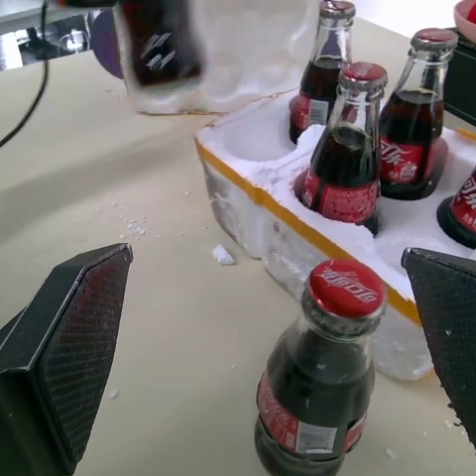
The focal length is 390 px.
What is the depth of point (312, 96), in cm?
34.4
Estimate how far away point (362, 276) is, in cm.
14.9
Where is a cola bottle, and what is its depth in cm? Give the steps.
Location: (415, 151)
Endpoints: (408, 200), (423, 30)
Size in the image = √((423 − 408)² + (200 − 30)²) = 171 px
Physical size ≈ 11.8 cm
Distance = focal length × physical size / size in the image = 390 × 11.8 / 171 = 26.9 cm
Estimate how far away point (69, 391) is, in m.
0.065
